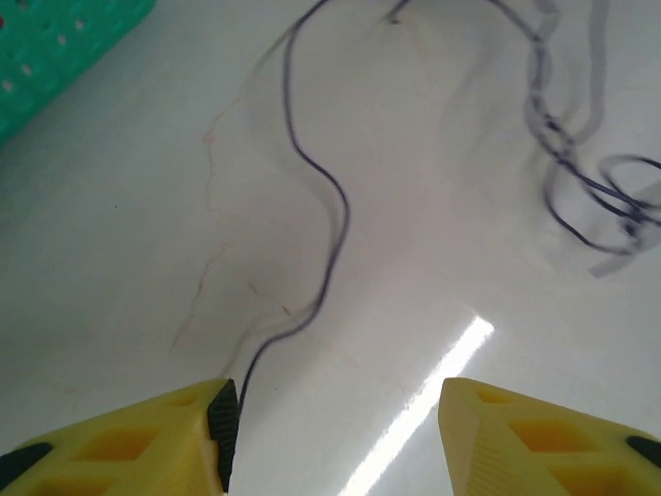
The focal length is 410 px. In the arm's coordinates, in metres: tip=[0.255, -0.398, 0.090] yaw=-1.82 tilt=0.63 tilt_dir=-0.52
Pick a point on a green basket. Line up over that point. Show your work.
Green basket: at (52, 38)
Spot straight below the gripper: (304, 362)
Error right in the image ≈ -0.080 m
Error up in the image ≈ 0.099 m
Image right, in the arm's axes = (cos(yaw), sin(yaw)) = (cos(-1.82), sin(-1.82)) = (-0.247, -0.969)
Image up, in the arm's axes = (-sin(yaw), cos(yaw)) = (0.969, -0.247)
Move = error right * image right + error up * image up = -0.080 * (-0.247, -0.969) + 0.099 * (0.969, -0.247) = (0.116, 0.053) m
Target = tip + move = (0.255, -0.398) + (0.116, 0.053) = (0.371, -0.345) m
Length of the move = sqrt(0.116^2 + 0.053^2) = 0.128 m
Lined up before the move (within 0.02 m)? 0.128 >= 0.02, so no
